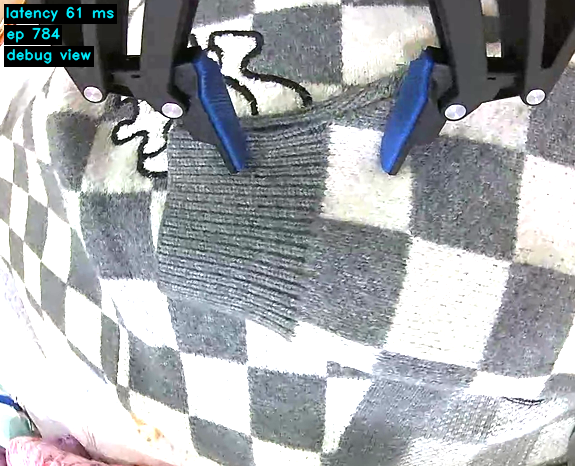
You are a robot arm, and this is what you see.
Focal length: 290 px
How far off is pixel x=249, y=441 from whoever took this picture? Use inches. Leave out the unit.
5.2

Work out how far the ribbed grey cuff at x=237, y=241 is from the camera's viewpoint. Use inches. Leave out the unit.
4.8

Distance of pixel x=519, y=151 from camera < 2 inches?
No

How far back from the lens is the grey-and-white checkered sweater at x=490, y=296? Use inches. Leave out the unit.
3.5

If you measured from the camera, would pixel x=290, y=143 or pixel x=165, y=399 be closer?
pixel x=290, y=143

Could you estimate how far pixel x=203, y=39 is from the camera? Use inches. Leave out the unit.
5.1

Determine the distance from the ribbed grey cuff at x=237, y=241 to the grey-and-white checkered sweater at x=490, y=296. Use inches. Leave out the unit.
4.2

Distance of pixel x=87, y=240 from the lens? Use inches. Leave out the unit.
5.6

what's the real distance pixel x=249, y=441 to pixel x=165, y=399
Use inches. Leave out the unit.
2.4

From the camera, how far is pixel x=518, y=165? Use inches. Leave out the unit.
3.3

